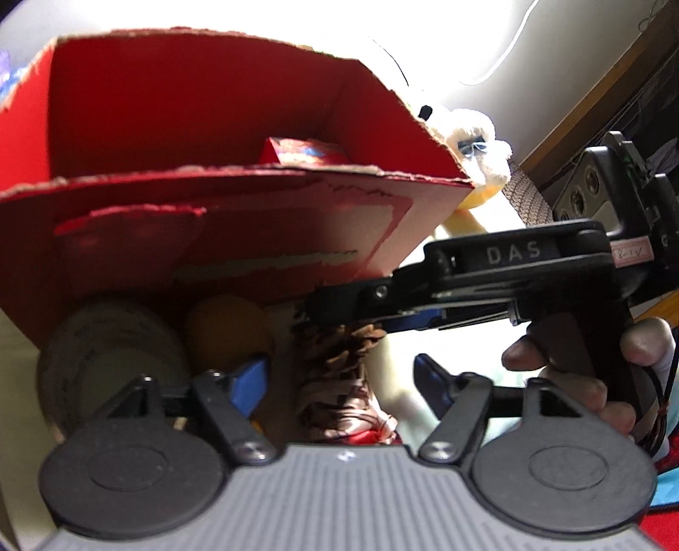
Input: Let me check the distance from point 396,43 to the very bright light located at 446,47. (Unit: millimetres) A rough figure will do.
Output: 168 mm.
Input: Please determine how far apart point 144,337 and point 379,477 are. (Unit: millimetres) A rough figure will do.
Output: 163 mm.
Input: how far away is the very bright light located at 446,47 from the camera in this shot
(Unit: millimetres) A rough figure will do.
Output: 687 mm.
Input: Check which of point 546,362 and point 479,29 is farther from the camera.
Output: Point 479,29.
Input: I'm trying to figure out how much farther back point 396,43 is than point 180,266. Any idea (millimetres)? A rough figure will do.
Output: 504 mm.
